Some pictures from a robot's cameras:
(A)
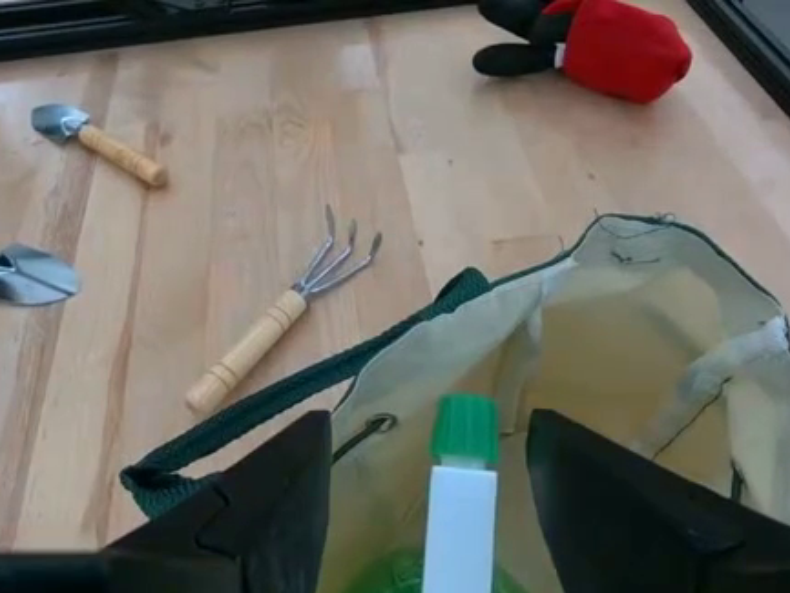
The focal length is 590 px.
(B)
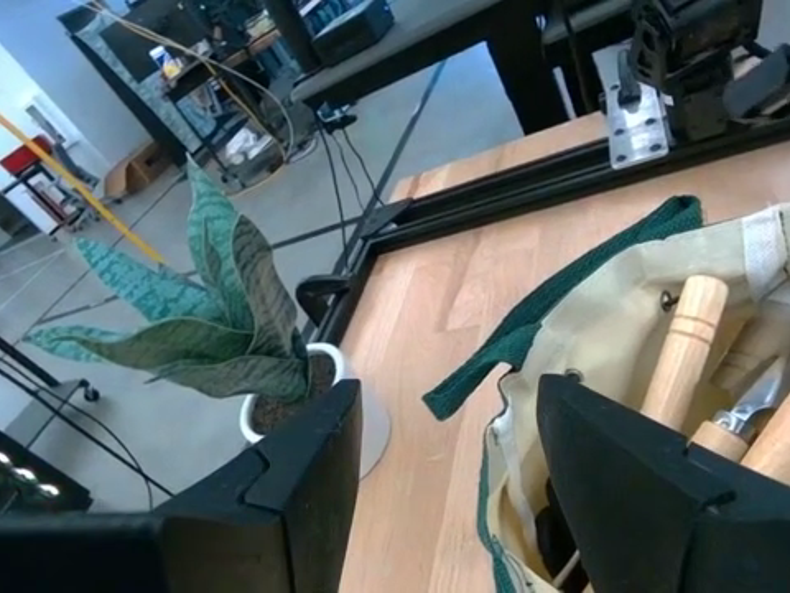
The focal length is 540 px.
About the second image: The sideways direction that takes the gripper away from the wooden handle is left.
